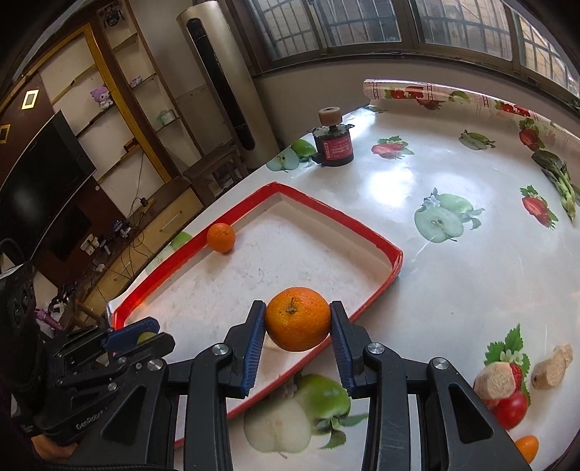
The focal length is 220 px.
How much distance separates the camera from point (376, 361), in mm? 70 millimeters
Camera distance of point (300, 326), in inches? 4 inches
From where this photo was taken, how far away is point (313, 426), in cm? 13 centimeters
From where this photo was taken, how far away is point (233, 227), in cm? 29 centimeters
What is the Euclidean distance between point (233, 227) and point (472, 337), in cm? 30 centimeters
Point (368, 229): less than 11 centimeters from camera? No
